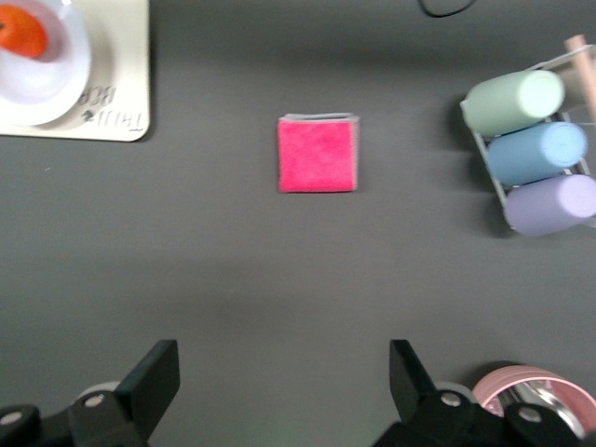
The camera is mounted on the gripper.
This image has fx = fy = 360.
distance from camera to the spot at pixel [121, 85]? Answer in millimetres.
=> 583mm
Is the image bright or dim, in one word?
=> Bright
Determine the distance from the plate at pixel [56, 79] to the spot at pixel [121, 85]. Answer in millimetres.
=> 113mm
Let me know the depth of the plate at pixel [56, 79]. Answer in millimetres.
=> 590mm
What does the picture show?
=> A robot gripper is above a grey surface with a folded pink cloth, a rack of pastel cups, a plate holding an orange fruit, and a pink container with something metallic inside.
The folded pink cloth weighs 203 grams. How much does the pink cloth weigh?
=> The pink cloth weighs 203 grams.
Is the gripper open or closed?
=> The gripper is open, with its two black fingers wide apart.
